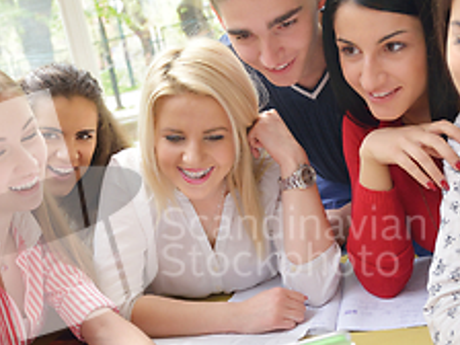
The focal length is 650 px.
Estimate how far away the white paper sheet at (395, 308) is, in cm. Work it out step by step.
Edges: (341, 294), (427, 294)
Physical span: about 16.2 cm
Span in the image = 427 - 341 = 86 px
Depth = focal length * physical span / span in the image = 650 * 16.2 / 86 = 122.4 cm
